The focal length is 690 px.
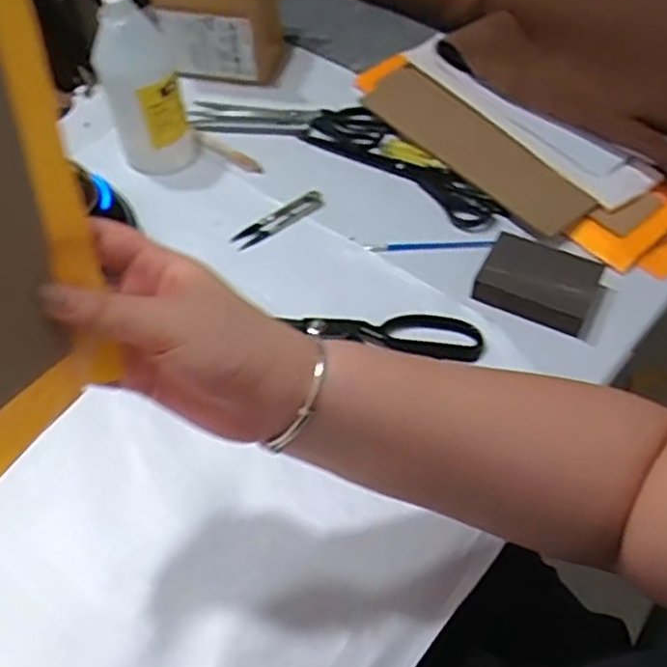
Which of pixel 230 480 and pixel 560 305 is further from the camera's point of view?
pixel 560 305

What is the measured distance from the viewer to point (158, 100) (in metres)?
0.684

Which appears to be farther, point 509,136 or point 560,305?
point 509,136

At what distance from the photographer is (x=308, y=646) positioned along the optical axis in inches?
17.56

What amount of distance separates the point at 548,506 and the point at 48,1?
199.0 centimetres

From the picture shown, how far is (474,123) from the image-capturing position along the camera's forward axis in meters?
0.765

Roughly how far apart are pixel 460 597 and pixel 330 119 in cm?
52.8

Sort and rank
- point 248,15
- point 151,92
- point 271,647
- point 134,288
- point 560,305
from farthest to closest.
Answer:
point 248,15
point 151,92
point 560,305
point 271,647
point 134,288

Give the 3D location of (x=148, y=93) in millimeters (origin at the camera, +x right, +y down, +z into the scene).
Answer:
(-181, -235, 682)

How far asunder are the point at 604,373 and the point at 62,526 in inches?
18.30

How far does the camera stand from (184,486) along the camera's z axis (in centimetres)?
51.0

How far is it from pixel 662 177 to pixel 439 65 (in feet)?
0.898

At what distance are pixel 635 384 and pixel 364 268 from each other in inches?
43.03

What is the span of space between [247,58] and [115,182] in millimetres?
211

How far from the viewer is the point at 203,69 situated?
84.5cm

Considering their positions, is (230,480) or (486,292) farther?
(486,292)

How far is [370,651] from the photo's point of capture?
17.46 inches

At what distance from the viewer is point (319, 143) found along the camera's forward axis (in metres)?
0.774

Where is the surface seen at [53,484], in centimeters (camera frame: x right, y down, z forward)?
(-21.7, 11.7, 52.5)

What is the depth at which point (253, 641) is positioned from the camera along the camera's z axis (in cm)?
44.6

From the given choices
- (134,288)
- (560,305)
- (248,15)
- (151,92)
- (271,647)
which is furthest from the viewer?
(248,15)

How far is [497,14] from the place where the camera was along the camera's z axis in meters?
0.752

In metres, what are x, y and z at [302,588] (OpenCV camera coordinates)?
(-0.021, 0.176, 0.472)
